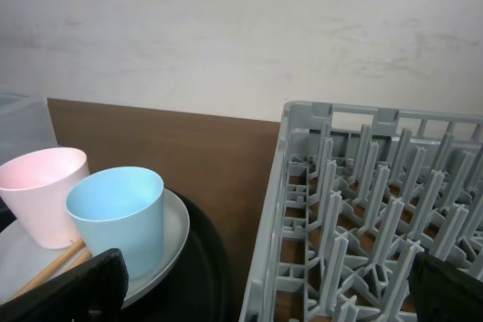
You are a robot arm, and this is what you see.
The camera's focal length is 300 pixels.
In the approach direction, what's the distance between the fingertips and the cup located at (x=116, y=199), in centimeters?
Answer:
~16.9 cm
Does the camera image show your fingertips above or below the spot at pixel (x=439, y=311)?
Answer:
Above
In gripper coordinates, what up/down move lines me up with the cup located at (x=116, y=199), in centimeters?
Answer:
Down 8.5 cm
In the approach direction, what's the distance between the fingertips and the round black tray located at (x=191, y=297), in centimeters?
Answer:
~11.5 cm
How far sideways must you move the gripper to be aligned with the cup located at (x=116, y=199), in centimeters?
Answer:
Left 14.6 cm
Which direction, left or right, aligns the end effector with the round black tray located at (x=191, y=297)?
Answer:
Left
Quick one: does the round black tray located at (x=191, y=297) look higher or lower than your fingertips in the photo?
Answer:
Lower
